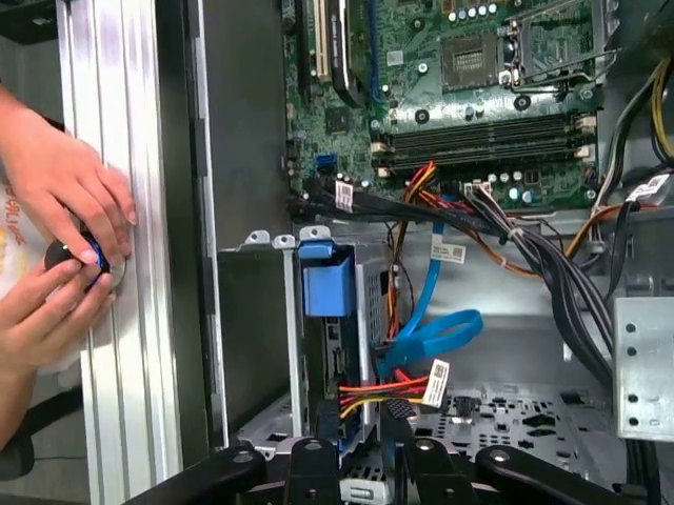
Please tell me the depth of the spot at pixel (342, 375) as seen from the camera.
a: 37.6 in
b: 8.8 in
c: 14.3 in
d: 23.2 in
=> b: 8.8 in
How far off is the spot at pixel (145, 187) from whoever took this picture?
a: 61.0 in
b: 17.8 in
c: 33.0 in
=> b: 17.8 in
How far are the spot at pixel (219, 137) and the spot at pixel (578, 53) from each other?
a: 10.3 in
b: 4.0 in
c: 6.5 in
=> a: 10.3 in
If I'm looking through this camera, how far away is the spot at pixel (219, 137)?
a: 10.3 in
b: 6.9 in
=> a: 10.3 in
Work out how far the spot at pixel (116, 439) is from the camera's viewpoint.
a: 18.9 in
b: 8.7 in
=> a: 18.9 in
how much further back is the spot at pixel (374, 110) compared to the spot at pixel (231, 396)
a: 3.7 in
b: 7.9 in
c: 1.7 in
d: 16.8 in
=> a: 3.7 in
